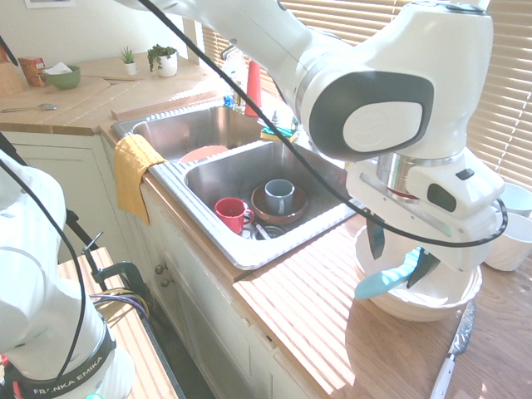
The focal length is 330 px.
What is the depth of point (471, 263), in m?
0.342
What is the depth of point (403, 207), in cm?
39.9
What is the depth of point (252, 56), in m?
0.348
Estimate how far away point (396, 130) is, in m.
0.281
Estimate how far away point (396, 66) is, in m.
0.268
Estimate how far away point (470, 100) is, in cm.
29.4
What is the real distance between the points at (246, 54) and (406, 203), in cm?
25.3
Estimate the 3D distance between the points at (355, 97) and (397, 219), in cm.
21.1
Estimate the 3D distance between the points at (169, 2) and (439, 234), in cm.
34.6
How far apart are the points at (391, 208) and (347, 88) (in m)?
0.209
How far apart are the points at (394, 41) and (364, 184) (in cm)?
21.5
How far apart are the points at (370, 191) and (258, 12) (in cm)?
25.9
